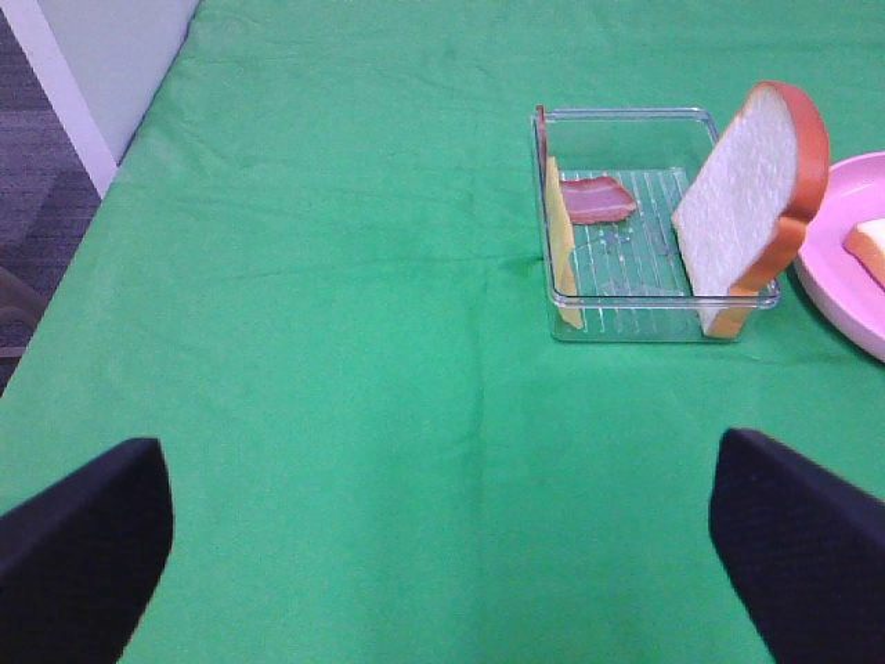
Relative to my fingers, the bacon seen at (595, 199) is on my right.
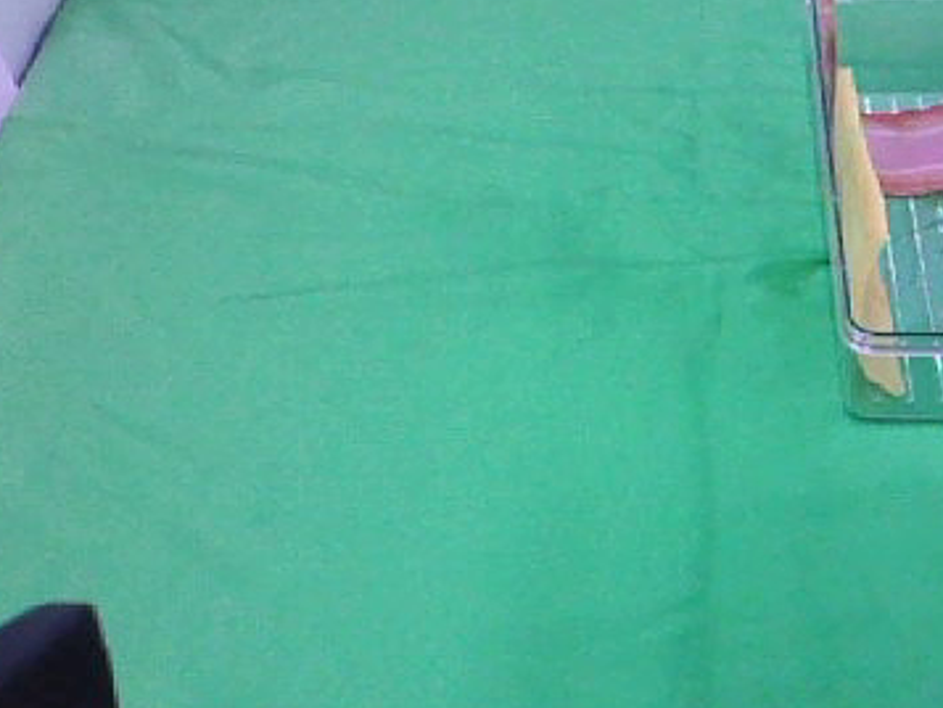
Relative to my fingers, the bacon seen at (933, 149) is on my right.
